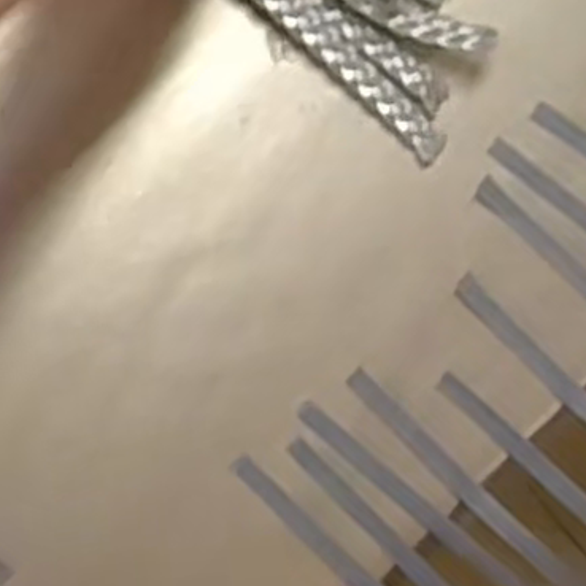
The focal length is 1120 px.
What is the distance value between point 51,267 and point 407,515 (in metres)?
0.162

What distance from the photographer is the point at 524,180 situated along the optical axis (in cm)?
44.1

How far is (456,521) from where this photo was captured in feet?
1.402

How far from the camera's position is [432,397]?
430 mm

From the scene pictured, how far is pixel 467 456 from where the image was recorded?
430 millimetres

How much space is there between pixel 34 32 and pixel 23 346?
114mm

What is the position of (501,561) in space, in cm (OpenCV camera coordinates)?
(7.9, 10.2, 42.8)

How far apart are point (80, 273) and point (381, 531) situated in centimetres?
14.8

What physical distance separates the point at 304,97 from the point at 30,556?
0.197 meters

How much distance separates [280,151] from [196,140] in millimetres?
32

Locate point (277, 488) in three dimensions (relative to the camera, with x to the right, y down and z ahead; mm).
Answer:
(-6, 73, 415)

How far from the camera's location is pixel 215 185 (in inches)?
16.47

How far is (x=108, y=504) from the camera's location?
0.407 m

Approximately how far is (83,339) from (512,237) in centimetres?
16.8

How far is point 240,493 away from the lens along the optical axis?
413 millimetres

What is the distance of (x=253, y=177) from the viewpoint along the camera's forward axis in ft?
1.380

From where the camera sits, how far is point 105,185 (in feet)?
1.358

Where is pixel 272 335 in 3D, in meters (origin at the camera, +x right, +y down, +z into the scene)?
(-0.008, 0.016, 0.419)
